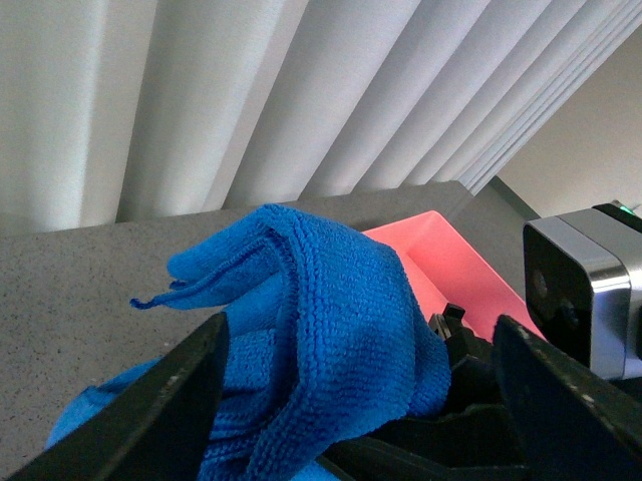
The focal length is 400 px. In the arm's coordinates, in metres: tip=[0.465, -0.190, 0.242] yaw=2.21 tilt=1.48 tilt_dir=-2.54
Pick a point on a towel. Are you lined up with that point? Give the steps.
Towel: pixel (337, 356)
Going straight down, the gripper lands at: (354, 331)
Offset right in the picture ≈ -0.004 m
Offset up in the picture ≈ -0.007 m
Picture right, in the arm's axes = (cos(yaw), sin(yaw)) = (cos(2.21), sin(2.21)) = (-0.597, 0.803)
Picture up, in the arm's axes = (-sin(yaw), cos(yaw)) = (-0.803, -0.597)
Move = offset right × picture right + offset up × picture up = -0.004 × (-0.597, 0.803) + (-0.007) × (-0.803, -0.597) = (0.008, 0.001) m
Goal = tip + move = (0.465, -0.190) + (0.008, 0.001) = (0.473, -0.189) m
Length of the move = √(0.008² + 0.001²) = 0.008 m
Lined up (within 0.02 m)? 0.008 < 0.02, so yes
